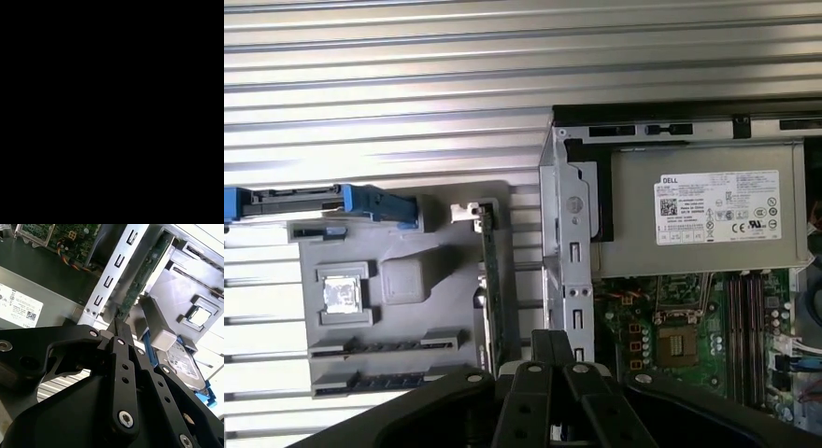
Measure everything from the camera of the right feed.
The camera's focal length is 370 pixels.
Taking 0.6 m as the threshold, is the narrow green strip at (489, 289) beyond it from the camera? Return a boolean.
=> false
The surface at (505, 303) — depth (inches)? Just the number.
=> 14.8
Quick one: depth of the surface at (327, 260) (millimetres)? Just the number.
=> 371
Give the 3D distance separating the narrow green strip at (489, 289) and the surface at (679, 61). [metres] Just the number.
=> 0.297
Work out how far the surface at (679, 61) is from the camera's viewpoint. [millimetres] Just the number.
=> 374
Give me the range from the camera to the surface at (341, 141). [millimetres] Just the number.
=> 378
